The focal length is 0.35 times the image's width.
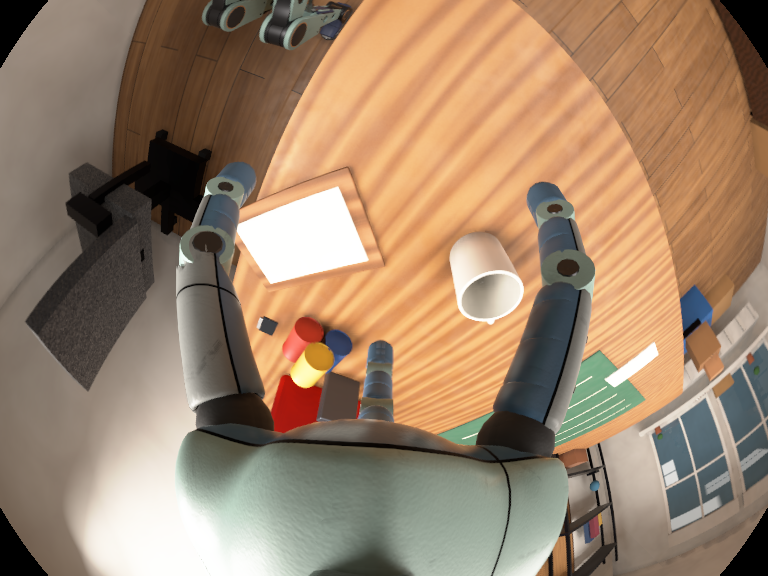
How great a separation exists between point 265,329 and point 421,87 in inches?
20.32

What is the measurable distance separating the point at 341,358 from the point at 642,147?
159.9cm

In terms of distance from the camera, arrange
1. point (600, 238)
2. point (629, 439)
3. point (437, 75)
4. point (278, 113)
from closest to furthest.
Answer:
point (437, 75), point (600, 238), point (278, 113), point (629, 439)

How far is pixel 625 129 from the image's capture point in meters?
0.703

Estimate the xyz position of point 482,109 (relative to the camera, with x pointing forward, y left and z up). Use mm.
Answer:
(244, -113, 205)

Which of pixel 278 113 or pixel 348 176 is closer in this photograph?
pixel 348 176

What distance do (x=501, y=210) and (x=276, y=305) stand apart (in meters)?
0.419

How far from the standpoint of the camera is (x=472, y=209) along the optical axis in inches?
13.14

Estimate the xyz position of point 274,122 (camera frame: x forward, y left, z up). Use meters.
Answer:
(0.865, 0.440, 0.665)

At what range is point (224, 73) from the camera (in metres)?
0.693

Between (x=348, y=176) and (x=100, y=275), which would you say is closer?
(x=348, y=176)

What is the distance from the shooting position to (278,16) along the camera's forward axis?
0.338 metres

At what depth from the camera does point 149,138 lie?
0.827 metres

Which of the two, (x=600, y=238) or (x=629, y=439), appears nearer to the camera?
(x=600, y=238)

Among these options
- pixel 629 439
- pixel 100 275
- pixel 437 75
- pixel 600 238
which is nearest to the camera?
pixel 437 75

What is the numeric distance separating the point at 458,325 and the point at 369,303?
0.175m

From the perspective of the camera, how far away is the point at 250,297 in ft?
1.541

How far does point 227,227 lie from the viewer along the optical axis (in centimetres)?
7.6

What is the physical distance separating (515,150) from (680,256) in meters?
2.189

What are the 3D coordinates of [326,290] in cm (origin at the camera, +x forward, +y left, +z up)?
(44.6, 9.8, -0.4)

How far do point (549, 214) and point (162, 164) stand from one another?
1.433 metres

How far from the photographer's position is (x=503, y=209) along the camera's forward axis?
0.329 m

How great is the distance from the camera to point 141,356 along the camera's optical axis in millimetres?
774
